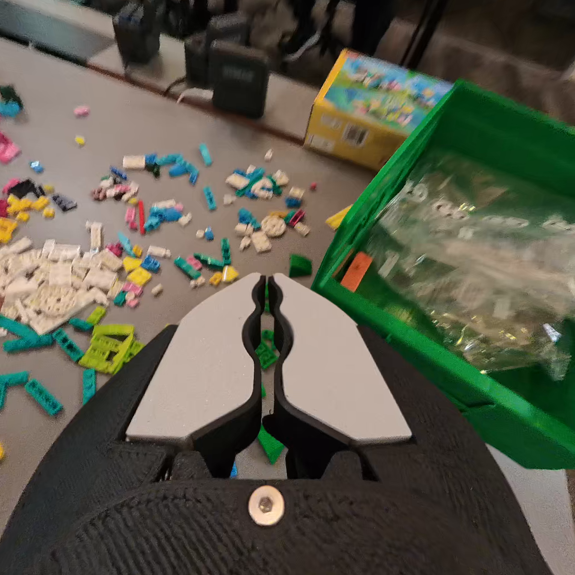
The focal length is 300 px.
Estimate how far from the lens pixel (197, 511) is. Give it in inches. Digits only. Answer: 1.9
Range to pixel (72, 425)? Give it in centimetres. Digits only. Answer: 6.2
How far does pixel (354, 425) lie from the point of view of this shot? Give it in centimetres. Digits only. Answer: 6.6
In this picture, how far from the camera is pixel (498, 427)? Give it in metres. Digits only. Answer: 0.218
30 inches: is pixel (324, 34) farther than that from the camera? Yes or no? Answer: yes
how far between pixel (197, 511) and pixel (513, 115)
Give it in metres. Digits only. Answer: 0.431
